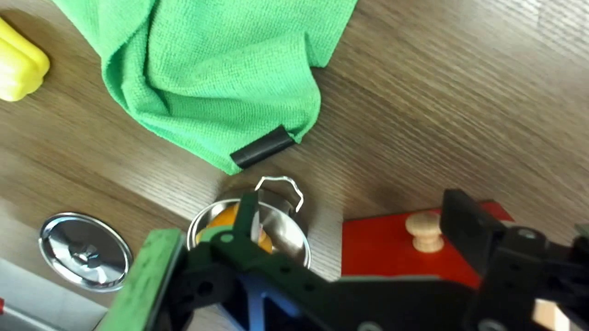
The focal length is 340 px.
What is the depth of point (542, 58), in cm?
20.9
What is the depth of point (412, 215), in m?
0.240
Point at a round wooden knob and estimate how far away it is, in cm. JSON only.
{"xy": [422, 223], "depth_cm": 22.9}
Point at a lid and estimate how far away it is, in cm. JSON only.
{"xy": [84, 249], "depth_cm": 33.6}
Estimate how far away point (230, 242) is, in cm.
11.1
